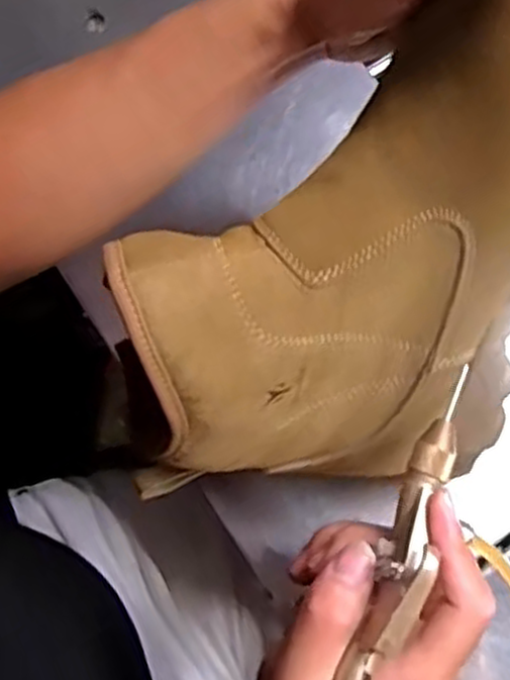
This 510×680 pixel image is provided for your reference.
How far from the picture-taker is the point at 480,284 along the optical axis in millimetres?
300

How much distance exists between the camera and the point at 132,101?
1.139 ft

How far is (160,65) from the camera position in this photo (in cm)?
33.8

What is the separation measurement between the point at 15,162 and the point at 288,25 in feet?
0.47

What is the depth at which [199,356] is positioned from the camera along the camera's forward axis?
28.5cm

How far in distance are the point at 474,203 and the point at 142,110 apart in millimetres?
160

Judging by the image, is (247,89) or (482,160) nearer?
(482,160)

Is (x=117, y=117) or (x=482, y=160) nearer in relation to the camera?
(x=482, y=160)

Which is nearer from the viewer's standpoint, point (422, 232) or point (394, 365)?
point (422, 232)

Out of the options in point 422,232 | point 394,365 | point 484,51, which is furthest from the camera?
point 394,365

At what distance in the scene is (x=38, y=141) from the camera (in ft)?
1.17

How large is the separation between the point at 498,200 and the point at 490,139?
2.3 centimetres

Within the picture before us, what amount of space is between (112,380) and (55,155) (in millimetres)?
268

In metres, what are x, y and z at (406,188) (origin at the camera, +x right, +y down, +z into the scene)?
(0.058, -0.058, 0.287)

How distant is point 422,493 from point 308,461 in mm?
65

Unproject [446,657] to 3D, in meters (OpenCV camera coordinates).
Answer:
(0.073, 0.119, 0.295)

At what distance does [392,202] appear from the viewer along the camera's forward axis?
0.29 metres

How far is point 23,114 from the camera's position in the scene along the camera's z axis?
0.36 meters

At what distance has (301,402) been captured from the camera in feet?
1.09

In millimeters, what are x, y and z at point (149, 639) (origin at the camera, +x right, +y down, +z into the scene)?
(-62, 178, 478)

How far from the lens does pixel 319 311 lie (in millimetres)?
300

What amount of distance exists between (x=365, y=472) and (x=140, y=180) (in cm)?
17.6

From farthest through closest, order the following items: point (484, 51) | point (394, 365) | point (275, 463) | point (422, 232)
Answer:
1. point (275, 463)
2. point (394, 365)
3. point (422, 232)
4. point (484, 51)
